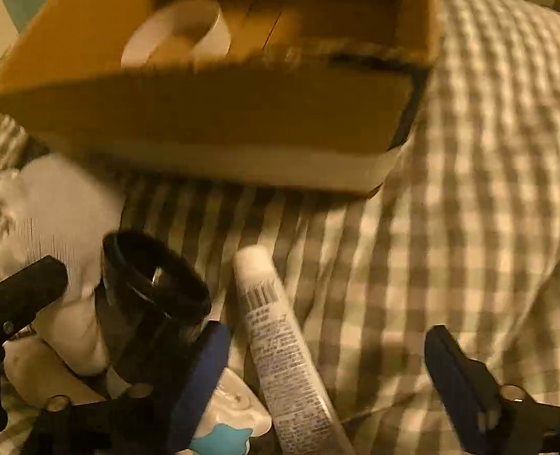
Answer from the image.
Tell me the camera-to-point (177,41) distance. about 21.1 centimeters
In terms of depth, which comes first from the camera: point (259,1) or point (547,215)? point (547,215)
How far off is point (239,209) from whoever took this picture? about 17.2 centimeters
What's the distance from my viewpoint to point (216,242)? about 16.9 centimeters
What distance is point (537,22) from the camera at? about 16.6 centimeters
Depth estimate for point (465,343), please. about 11.8 centimeters
